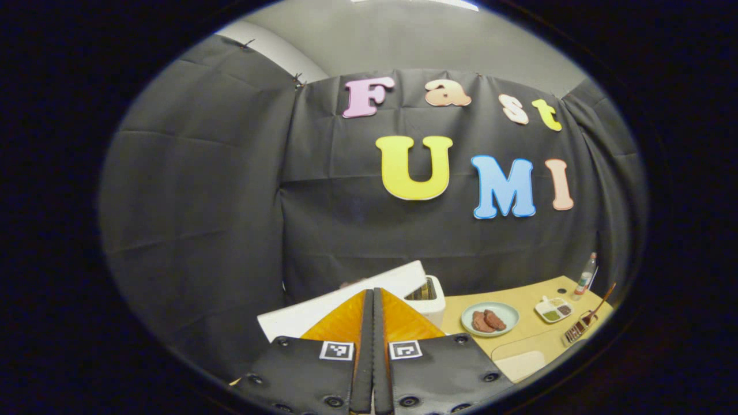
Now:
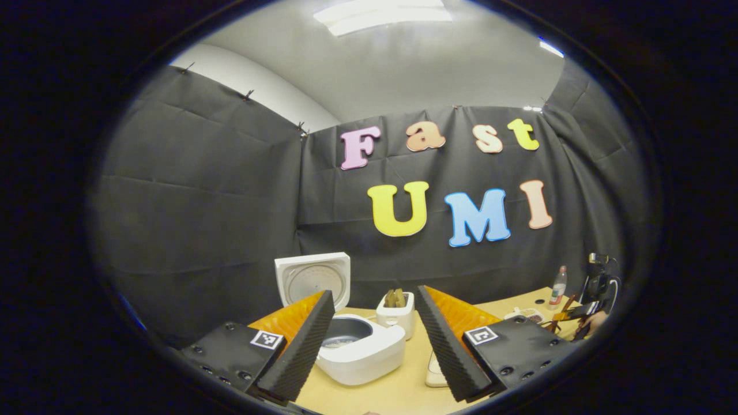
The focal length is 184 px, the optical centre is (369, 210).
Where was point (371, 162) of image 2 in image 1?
[381, 111]
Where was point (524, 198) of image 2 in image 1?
[549, 176]
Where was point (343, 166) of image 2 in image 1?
[346, 114]
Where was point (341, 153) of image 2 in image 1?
[343, 101]
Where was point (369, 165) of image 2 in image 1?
[379, 114]
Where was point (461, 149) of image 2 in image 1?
[487, 113]
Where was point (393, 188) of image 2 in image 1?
[409, 140]
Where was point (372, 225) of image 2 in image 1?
[379, 183]
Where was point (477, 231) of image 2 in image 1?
[504, 203]
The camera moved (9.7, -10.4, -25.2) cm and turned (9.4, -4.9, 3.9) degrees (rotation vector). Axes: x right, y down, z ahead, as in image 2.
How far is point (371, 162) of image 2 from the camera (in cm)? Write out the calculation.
In image 1: (381, 111)
Lens distortion: too large to triangulate
Estimated depth ≈ 123.0 cm
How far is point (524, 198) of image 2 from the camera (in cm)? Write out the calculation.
In image 1: (549, 176)
Lens distortion: too large to triangulate
Estimated depth ≈ 83.6 cm
